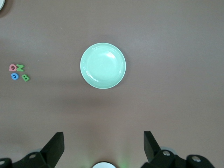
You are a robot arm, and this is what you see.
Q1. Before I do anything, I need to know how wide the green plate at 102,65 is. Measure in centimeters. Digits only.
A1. 19.9

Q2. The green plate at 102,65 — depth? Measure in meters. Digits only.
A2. 0.605

